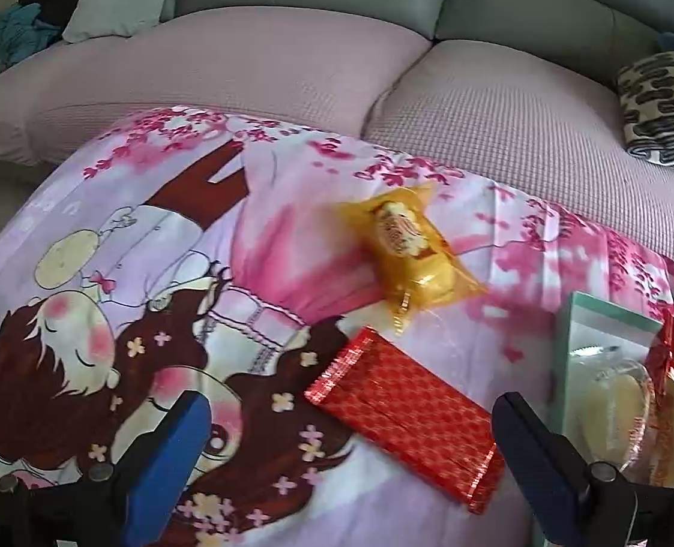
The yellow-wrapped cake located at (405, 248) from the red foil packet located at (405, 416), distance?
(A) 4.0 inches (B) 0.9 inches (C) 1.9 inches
A
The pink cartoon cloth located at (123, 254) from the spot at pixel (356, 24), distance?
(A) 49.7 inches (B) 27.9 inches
B
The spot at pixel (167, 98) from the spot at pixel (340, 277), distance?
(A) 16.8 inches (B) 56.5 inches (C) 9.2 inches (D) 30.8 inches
A
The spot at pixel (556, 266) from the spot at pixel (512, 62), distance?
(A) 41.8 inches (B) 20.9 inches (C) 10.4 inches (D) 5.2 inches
B
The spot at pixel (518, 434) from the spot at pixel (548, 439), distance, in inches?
0.5 inches
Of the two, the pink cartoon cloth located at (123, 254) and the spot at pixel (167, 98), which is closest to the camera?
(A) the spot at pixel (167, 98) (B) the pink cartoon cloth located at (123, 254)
B
